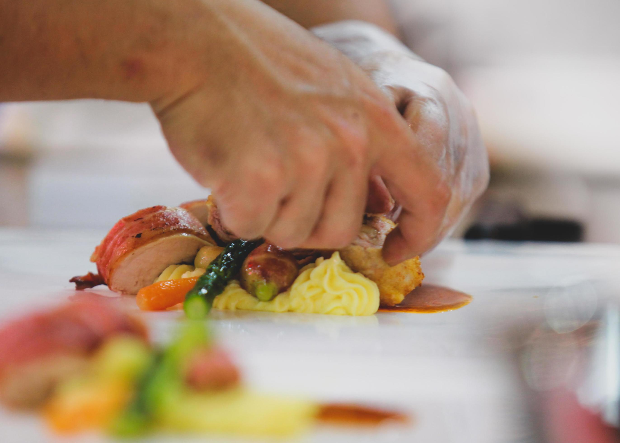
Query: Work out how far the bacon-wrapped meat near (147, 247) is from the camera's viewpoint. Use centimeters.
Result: 36.2 centimeters
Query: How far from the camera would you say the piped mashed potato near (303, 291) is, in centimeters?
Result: 34.0 centimeters
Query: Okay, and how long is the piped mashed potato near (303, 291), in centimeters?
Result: 9.4 centimeters
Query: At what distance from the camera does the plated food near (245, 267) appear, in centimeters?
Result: 34.2 centimeters
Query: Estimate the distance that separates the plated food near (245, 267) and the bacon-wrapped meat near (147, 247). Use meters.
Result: 0.051 meters
